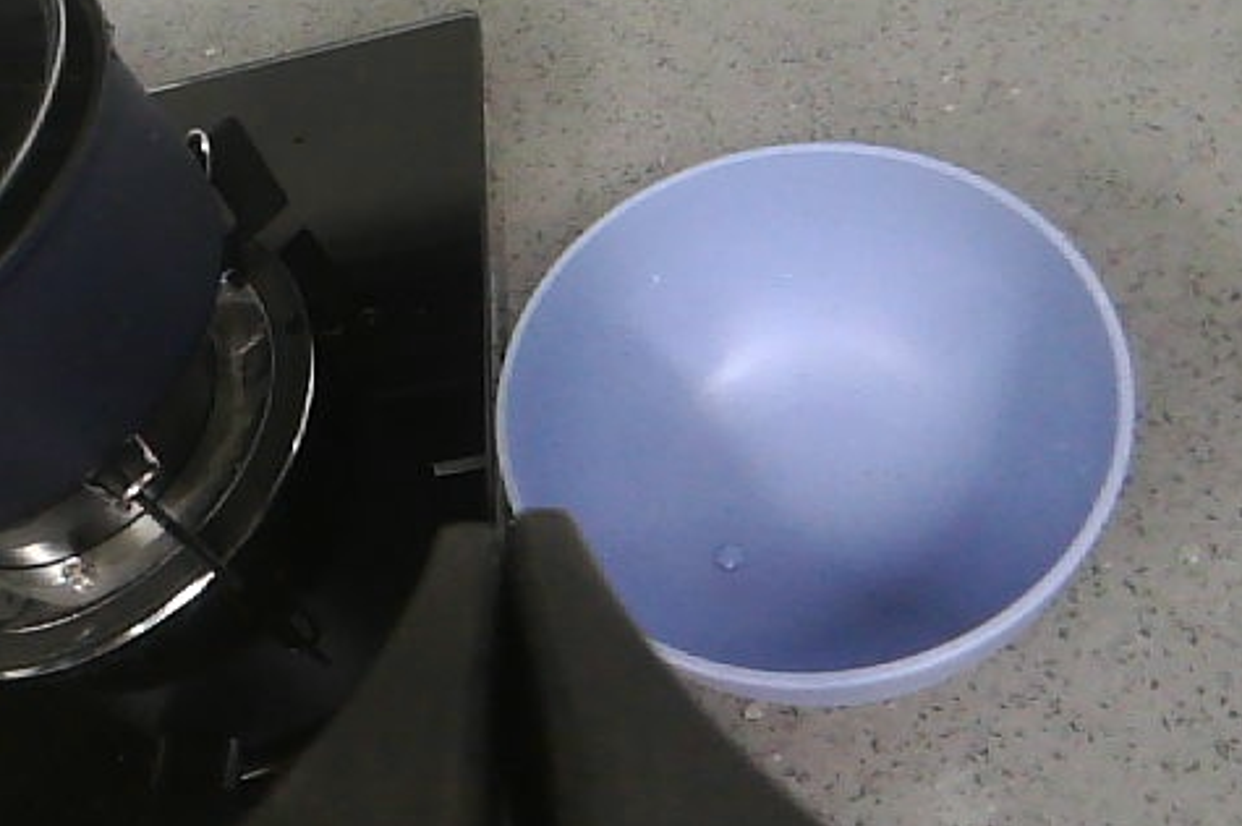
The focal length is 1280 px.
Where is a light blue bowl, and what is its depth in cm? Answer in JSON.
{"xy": [817, 385], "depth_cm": 37.0}
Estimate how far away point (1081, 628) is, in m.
0.330
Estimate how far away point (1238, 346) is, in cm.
36.2
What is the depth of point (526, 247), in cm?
45.7
